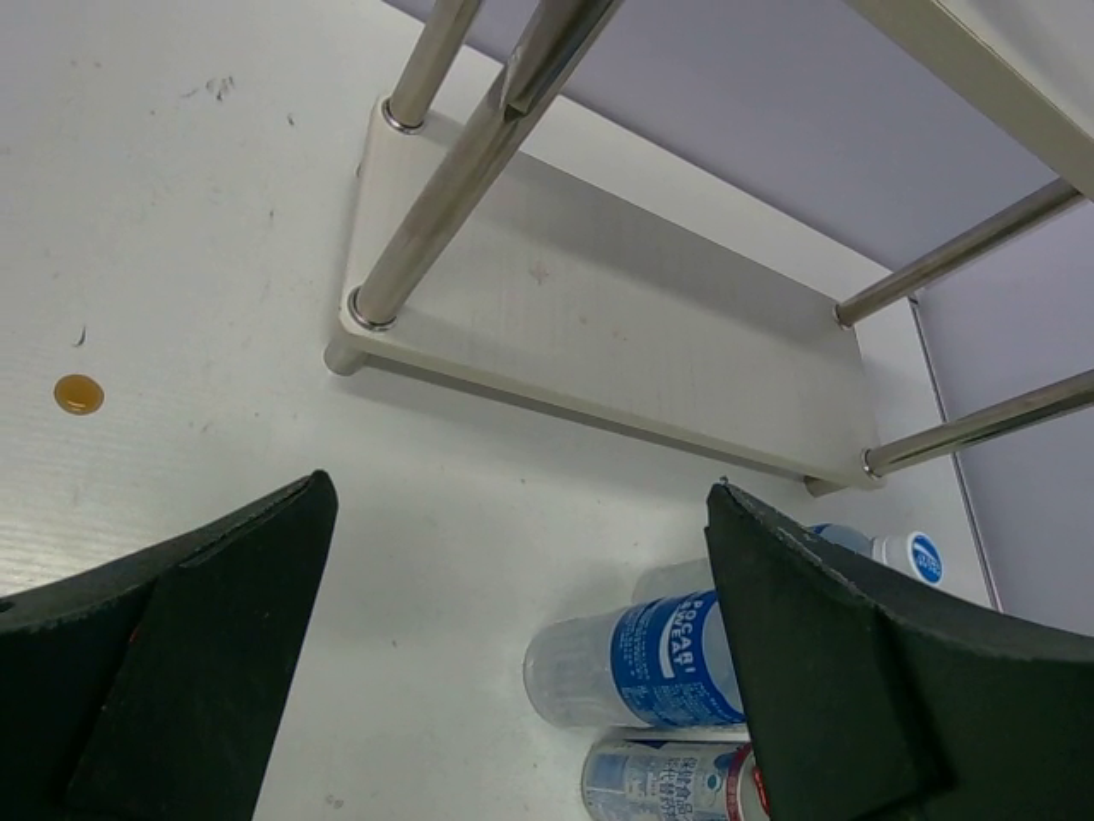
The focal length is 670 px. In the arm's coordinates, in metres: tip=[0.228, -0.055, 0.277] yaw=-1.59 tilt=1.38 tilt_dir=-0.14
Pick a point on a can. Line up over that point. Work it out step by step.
Can: at (633, 779)
Where the gripper would land: (269, 640)
Error right in the picture ~ 0.201 m
Error up in the picture ~ -0.066 m
Picture right, in the arm's axes = (cos(yaw), sin(yaw)) = (cos(-1.59), sin(-1.59)) = (-0.019, -1.000)
Picture up, in the arm's axes = (-sin(yaw), cos(yaw)) = (1.000, -0.019)
Move = error right * picture right + error up * picture up = 0.201 * (-0.019, -1.000) + (-0.066) * (1.000, -0.019) = (-0.070, -0.200) m
New position = tip + move = (0.228, -0.055) + (-0.070, -0.200) = (0.158, -0.255) m
Length of the move = sqrt((-0.070)**2 + (-0.200)**2) = 0.212 m
Lined up before the move (within 0.02 m)? 0.212 >= 0.02, so no
